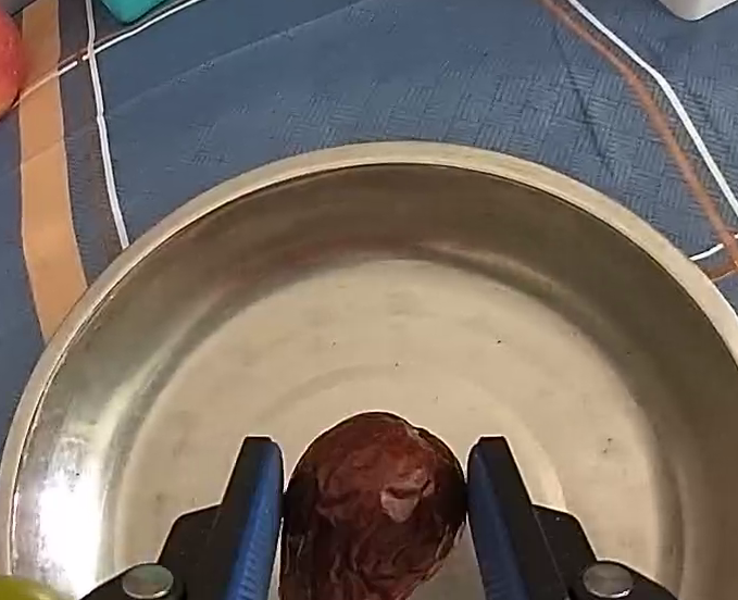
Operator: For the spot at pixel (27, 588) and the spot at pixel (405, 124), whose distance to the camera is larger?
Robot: The spot at pixel (405, 124)
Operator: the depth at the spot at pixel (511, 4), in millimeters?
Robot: 242 mm
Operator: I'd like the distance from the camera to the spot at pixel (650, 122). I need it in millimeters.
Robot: 204 mm
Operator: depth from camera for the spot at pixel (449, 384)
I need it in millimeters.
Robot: 197 mm
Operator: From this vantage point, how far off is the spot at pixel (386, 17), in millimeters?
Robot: 250 mm
